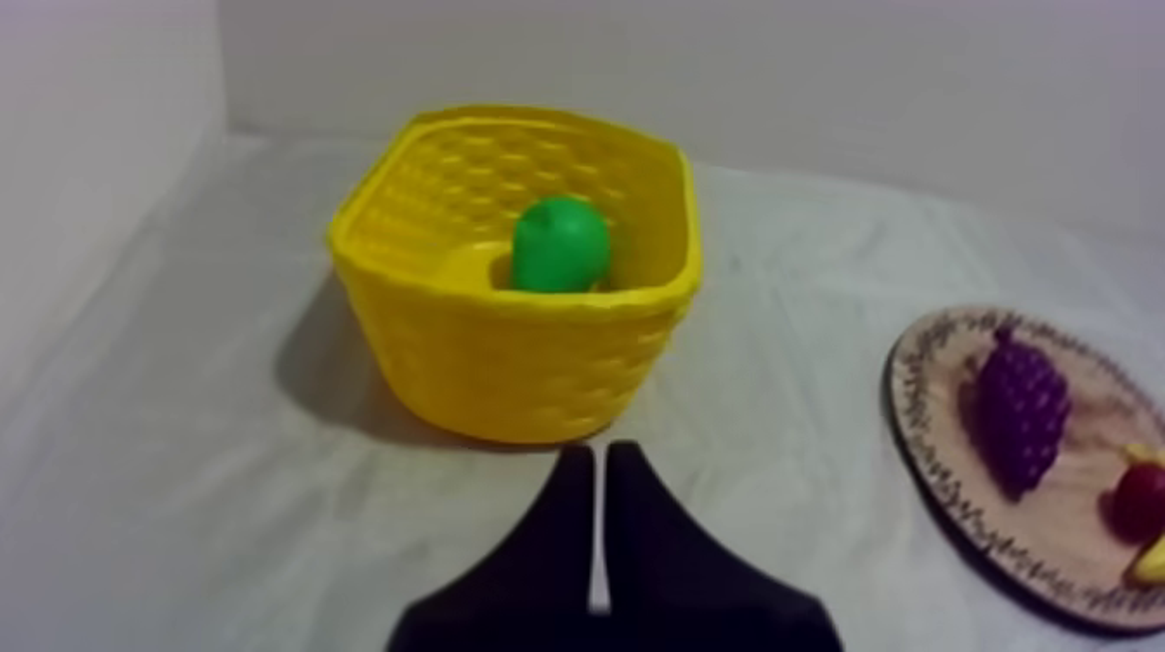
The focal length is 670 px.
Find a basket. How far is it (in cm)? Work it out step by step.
Position in the image: (515, 365)
Opposite edges: (330, 227), (681, 315)
Size in pixels = √((681 - 330)² + (315 - 227)²) = 362 px
True size ≈ 18.4 cm
Distance = focal length × true size / size in pixels = 670 × 18.4 / 362 = 34.1 cm
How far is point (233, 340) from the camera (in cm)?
40.9
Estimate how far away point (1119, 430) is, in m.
0.426
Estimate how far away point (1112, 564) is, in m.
0.322
